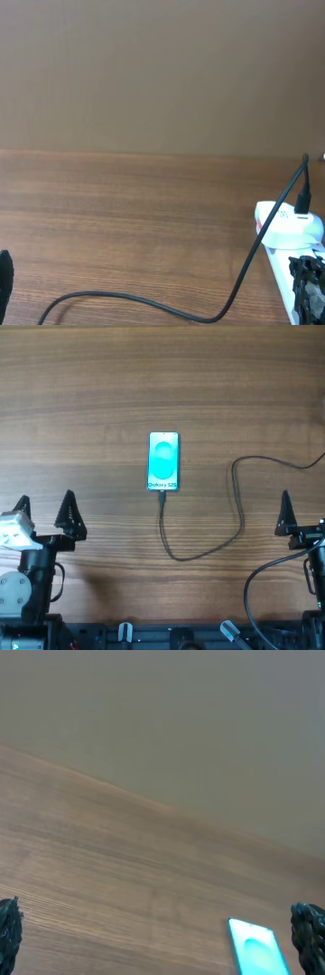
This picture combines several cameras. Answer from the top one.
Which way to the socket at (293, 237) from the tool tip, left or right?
right

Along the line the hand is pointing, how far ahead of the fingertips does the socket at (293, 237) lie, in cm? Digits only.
19.3

